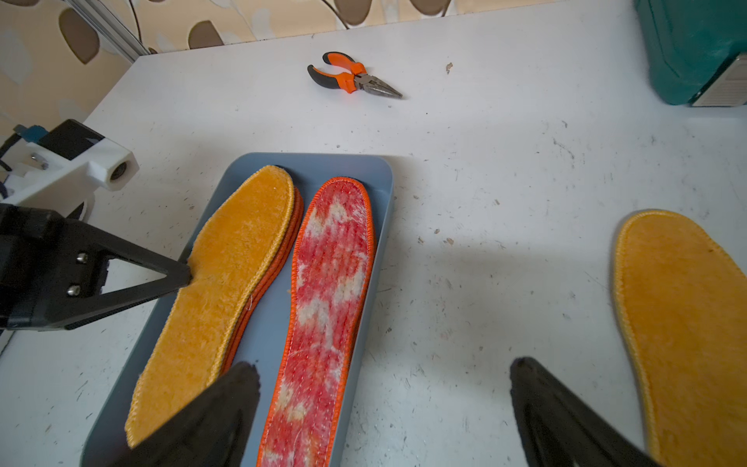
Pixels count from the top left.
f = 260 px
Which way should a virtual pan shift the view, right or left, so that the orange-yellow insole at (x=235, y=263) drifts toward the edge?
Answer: Right
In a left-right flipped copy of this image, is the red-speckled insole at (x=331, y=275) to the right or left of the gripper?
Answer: Right
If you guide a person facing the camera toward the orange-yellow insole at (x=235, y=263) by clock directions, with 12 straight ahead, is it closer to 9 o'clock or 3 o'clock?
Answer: 3 o'clock
